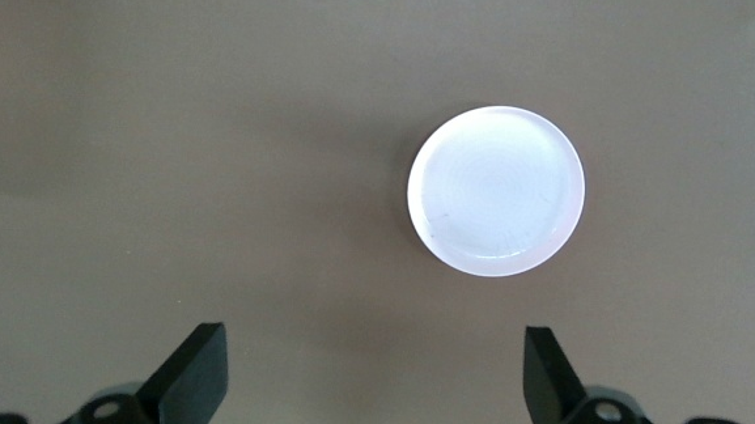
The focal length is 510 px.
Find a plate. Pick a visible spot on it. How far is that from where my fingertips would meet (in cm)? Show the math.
Where the fingertips would meet: at (380, 338), depth ≈ 16.4 cm
Plate: at (496, 181), depth ≈ 53.7 cm
Forward = object depth − fingertip depth = 53.7 − 16.4 = 37.3 cm
Right of the fingertips ≈ 9.8 cm
Down from the fingertips ≈ -3.1 cm
Total distance = √(forward² + right² + down²) = √(37.3² + 9.8² + (-3.1)²) = 38.7 cm
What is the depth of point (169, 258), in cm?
56.4
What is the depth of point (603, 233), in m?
0.557
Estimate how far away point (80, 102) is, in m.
0.528
